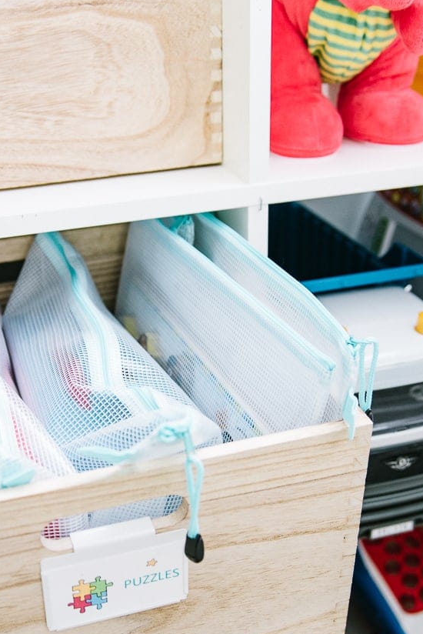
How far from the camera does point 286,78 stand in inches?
31.9

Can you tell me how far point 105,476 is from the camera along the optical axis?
0.49m

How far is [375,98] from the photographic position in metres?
0.83

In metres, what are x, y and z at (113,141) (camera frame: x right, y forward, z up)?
(-0.08, 0.71, 0.15)

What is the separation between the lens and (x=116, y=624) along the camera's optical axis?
0.54 metres

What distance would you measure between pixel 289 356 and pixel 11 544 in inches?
8.7

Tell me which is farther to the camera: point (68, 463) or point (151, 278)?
point (151, 278)

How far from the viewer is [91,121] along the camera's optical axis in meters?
0.70

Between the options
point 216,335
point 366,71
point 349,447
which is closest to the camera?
point 349,447

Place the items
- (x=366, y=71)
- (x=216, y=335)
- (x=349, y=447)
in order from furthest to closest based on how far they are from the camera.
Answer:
1. (x=366, y=71)
2. (x=216, y=335)
3. (x=349, y=447)

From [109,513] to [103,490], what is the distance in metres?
0.08

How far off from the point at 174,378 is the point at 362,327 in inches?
8.6

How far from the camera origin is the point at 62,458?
552 mm

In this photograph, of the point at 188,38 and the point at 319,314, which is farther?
the point at 188,38

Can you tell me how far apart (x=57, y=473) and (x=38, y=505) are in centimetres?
7

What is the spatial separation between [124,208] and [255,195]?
0.11 metres

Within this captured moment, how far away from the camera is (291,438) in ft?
1.71

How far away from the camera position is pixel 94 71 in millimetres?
683

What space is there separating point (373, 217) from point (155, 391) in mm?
635

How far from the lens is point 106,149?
2.34 ft

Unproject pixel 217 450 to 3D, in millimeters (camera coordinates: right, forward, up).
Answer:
(4, 509, -82)

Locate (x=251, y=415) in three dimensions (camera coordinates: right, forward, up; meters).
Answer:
(0.03, 0.62, -0.07)

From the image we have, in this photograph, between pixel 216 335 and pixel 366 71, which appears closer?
pixel 216 335
